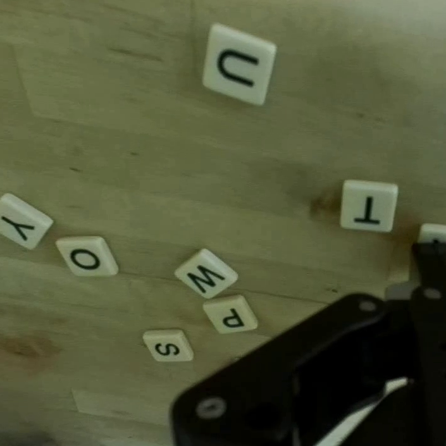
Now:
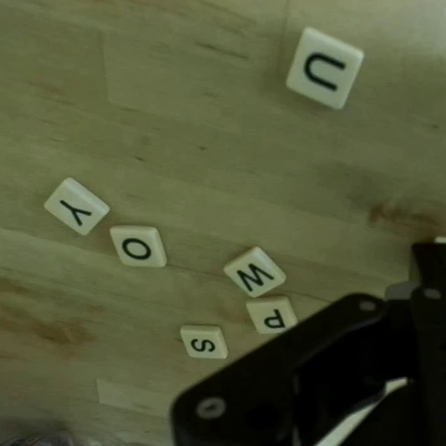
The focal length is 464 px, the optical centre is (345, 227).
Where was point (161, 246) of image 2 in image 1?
[110, 254]
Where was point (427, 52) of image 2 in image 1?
[340, 41]
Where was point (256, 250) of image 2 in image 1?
[204, 252]
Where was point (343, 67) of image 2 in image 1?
[257, 62]
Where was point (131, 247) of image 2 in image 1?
[79, 257]
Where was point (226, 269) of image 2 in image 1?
[176, 273]
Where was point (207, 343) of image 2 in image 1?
[171, 346]
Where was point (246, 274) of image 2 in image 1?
[197, 277]
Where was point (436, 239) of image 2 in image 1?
[379, 227]
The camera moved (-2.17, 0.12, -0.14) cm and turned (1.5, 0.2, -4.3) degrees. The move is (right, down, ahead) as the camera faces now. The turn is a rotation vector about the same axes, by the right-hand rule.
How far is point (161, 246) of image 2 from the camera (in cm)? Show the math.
Match in image 1: (110, 254)
Lens distortion: small
With the camera's turn undone = (110, 254) rotated by (-1.5, -0.2, 4.3) degrees = (106, 248)
Shift in x = 106 − 161 = -55 px
Pixels from centre = 106 − 345 = -239 px
Depth = (focal length × move right − pixels from centre × move ahead) ÷ shift = (464 × (-2.17) − (-239) × (-0.14)) ÷ (-55) = (-1006.88 − 33.46) ÷ (-55) = -1040.34 ÷ (-55) = 18.9 cm
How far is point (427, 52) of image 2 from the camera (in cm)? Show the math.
Match in image 1: (340, 41)
Lens distortion: small
With the camera's turn undone = (340, 41) rotated by (-1.5, -0.2, 4.3) degrees = (352, 55)
Shift in x = 352 − 427 = -75 px
Pixels from centre = 352 − 345 = 7 px
Depth = (focal length × move right − pixels from centre × move ahead) ÷ shift = (464 × (-2.17) − 7 × (-0.14)) ÷ (-75) = (-1006.88 − (-0.98)) ÷ (-75) = -1005.9 ÷ (-75) = 13.4 cm
